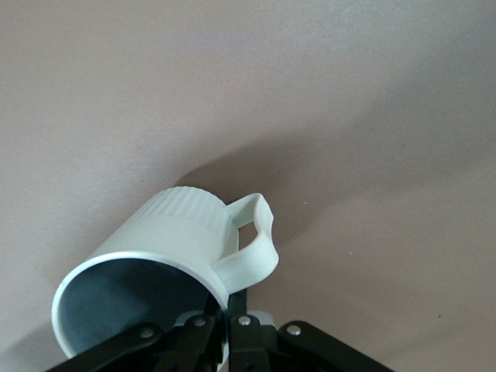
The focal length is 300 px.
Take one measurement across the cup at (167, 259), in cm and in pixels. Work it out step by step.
Actual size ≈ 11.7 cm
Edges: (53, 301), (271, 222)
Size in the image = √((271 - 53)² + (301 - 222)²) = 232 px
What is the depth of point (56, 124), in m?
0.228
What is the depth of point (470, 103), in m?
0.205
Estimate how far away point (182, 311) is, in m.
0.207
